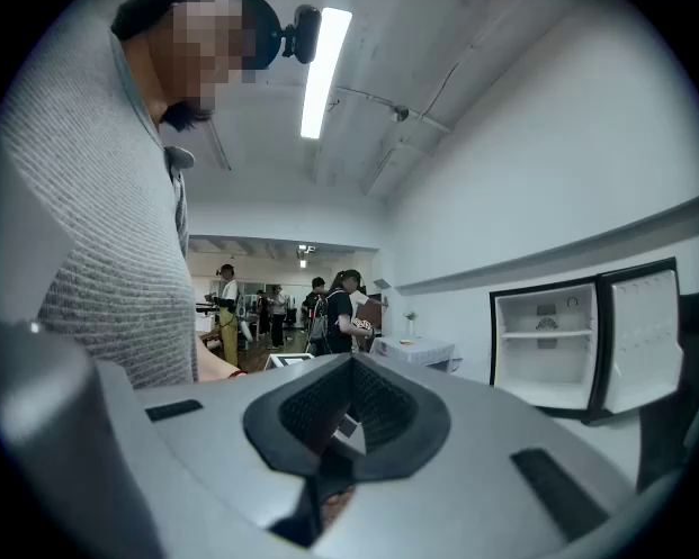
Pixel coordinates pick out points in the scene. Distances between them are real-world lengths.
The vector from the point at column 372, row 144 to the point at column 494, row 317 has a length of 8 feet.
The vector from the point at column 349, row 242 to the point at column 298, row 275 has a length of 10 feet.
The vector from the point at column 384, row 345 to the point at column 234, row 156 has a length of 12 feet.
